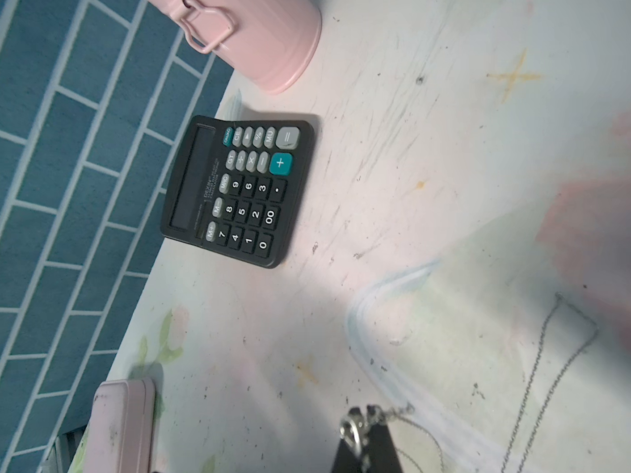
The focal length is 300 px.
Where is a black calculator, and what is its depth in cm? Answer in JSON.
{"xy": [242, 164], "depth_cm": 27.2}
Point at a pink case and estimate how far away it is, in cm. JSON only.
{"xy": [245, 11], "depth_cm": 22.9}
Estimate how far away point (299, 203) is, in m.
0.254
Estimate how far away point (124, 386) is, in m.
0.308
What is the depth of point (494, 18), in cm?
18.8
